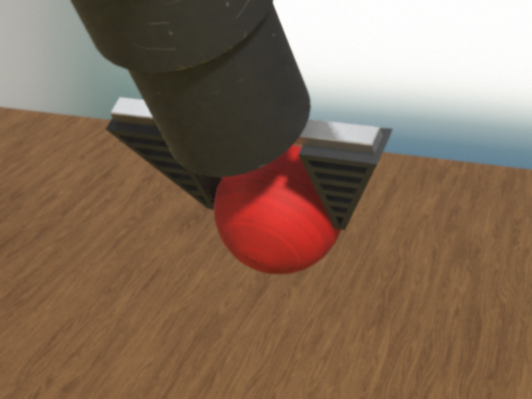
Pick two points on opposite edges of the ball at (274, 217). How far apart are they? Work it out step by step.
Actual size ≈ 4.7 cm
Opposite edges: (223, 242), (318, 196)
Size in the image = sqrt((318 - 223)^2 + (242 - 196)^2) = 106 px
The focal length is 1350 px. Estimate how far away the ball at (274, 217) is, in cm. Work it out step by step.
Distance from the camera = focal length * actual size / size in the image = 1350 * 4.7 / 106 = 59.9 cm
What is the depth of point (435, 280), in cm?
347.0
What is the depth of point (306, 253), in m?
0.567
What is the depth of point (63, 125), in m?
4.666
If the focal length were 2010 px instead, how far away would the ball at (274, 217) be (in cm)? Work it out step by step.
Distance from the camera = focal length * actual size / size in the image = 2010 * 4.7 / 106 = 89.1 cm
